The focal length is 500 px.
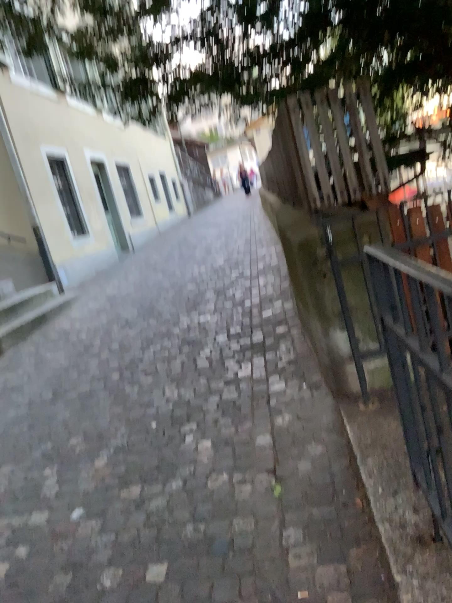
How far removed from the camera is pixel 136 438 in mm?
2854

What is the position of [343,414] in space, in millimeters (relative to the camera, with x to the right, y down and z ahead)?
(599, 602, 2529)

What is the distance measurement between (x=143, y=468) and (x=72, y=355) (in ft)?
6.29

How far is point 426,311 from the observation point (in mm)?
1125

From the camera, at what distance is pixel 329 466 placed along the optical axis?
7.19 feet

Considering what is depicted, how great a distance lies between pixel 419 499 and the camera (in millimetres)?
1526

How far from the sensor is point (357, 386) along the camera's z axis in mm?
2559

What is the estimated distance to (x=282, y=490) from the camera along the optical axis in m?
2.07

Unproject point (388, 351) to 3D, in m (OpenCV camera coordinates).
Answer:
(0.44, 0.15, 1.35)

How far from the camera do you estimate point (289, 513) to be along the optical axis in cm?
194

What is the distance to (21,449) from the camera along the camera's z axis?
2.96 metres

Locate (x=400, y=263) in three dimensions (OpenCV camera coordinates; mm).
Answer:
(399, -71, 1143)

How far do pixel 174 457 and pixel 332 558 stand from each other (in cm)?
102

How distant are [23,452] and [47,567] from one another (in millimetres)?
1026

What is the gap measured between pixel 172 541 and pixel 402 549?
90 centimetres

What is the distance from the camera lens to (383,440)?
86.0 inches
